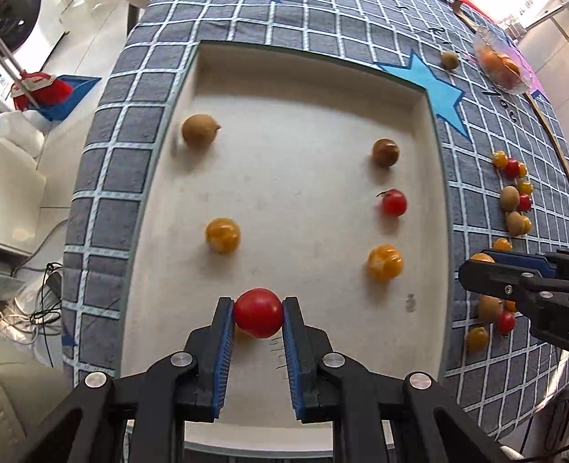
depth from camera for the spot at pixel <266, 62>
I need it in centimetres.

20.8 cm

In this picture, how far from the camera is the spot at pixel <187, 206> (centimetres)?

18.4 cm

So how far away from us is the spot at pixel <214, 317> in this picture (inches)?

4.0 in

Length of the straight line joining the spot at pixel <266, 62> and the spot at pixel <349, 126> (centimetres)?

8.8 cm

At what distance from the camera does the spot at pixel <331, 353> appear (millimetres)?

82 mm

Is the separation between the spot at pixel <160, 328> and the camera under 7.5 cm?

nope

